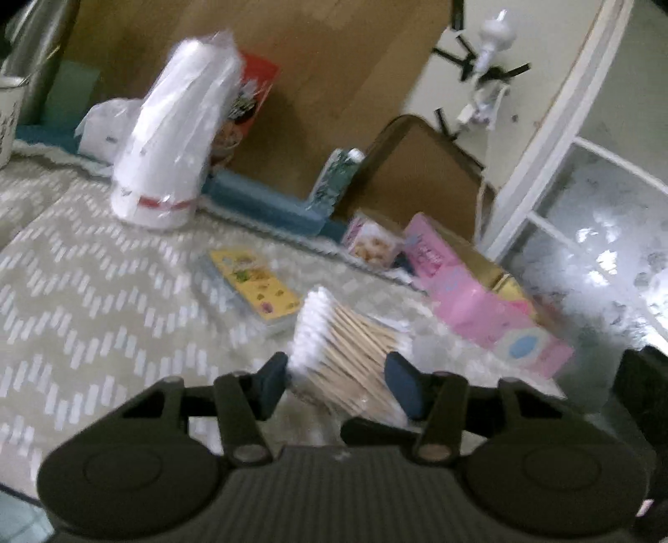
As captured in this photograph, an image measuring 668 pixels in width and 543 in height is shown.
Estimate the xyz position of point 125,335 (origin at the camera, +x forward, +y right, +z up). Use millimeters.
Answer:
(134, -113, -26)

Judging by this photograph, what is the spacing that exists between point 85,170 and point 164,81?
0.464ft

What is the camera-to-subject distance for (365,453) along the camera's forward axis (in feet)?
0.197

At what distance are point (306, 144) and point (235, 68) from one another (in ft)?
1.123

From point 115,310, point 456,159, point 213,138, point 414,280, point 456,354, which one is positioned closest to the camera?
point 115,310

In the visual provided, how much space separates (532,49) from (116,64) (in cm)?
92.2

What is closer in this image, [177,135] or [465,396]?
[465,396]

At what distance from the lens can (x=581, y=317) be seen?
21.80 inches

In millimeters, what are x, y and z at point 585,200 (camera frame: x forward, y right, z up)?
(584, 612, 213)

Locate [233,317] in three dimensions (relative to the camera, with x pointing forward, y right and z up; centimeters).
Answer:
(19.5, -7.0, -2.1)

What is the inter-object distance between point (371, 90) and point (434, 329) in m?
0.438

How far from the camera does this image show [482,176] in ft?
2.163

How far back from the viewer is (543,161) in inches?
26.75

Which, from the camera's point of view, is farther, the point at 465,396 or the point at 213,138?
the point at 213,138

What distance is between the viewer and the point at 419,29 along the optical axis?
0.435 meters

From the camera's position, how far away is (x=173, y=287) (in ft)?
0.601

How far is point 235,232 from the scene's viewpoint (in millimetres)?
289

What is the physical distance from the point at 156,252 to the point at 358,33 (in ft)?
1.637

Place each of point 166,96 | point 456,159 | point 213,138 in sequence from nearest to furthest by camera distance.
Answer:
point 166,96
point 213,138
point 456,159

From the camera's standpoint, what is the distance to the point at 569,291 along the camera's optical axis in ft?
1.948

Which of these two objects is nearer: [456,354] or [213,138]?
[213,138]

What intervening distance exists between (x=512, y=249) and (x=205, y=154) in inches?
30.89

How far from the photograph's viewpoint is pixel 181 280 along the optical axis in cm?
19.3
